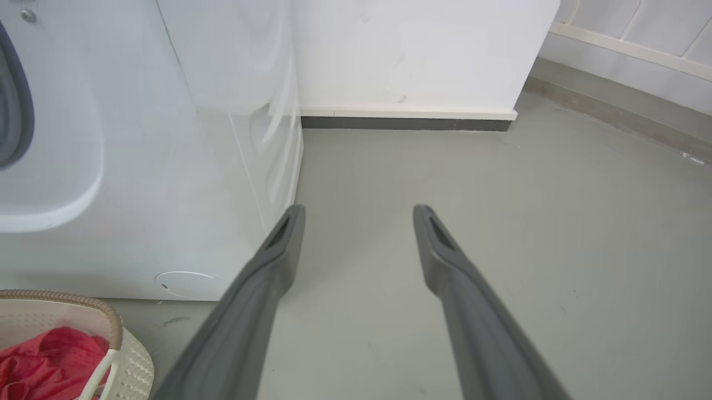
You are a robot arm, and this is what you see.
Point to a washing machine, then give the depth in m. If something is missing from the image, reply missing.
(194, 167), 0.250 m

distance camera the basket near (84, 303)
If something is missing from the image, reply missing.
It's about 0.343 m away.

